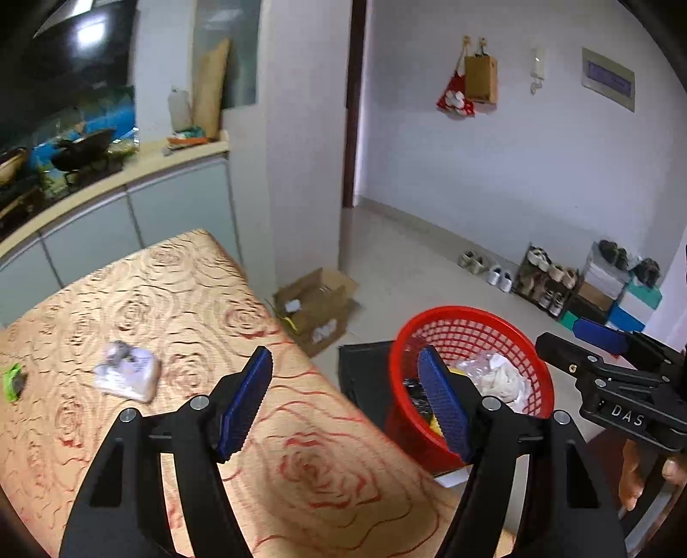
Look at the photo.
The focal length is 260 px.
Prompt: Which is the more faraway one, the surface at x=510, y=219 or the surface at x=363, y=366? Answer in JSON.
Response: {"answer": "surface at x=510, y=219"}

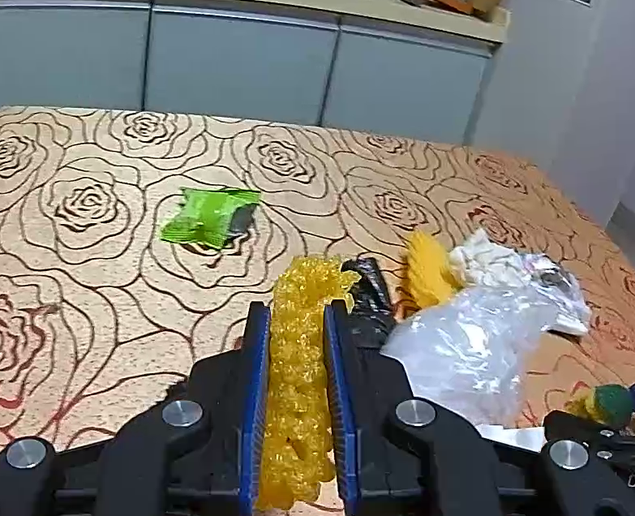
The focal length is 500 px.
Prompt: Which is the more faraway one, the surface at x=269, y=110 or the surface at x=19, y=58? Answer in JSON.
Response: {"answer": "surface at x=269, y=110"}

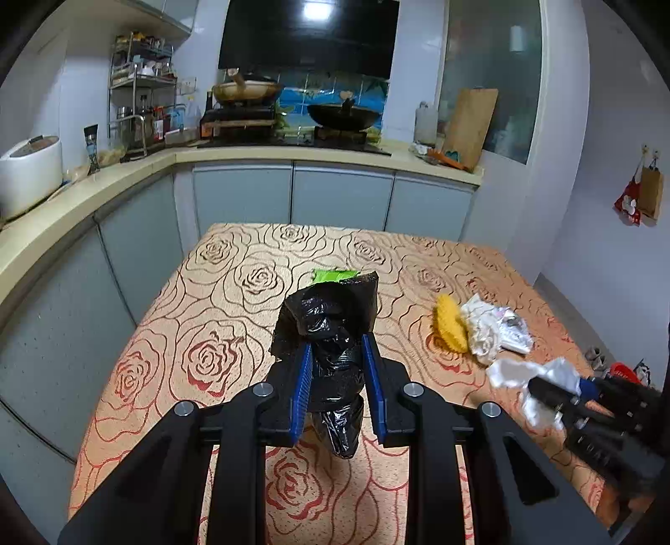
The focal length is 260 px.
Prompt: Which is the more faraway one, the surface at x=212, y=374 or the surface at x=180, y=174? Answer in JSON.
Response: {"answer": "surface at x=180, y=174"}

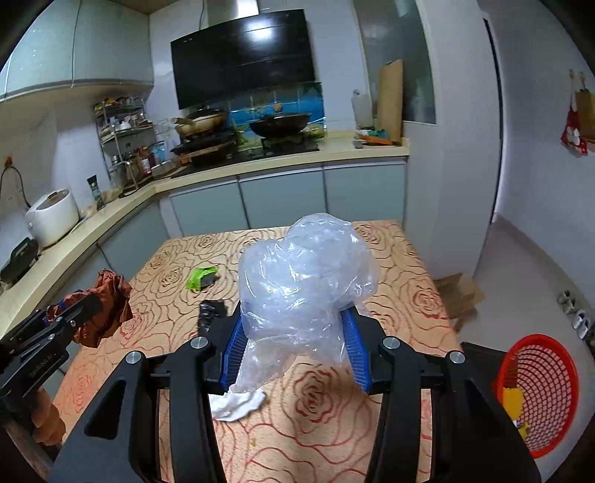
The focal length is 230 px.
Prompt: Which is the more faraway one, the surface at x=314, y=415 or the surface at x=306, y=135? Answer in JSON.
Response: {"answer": "surface at x=306, y=135"}

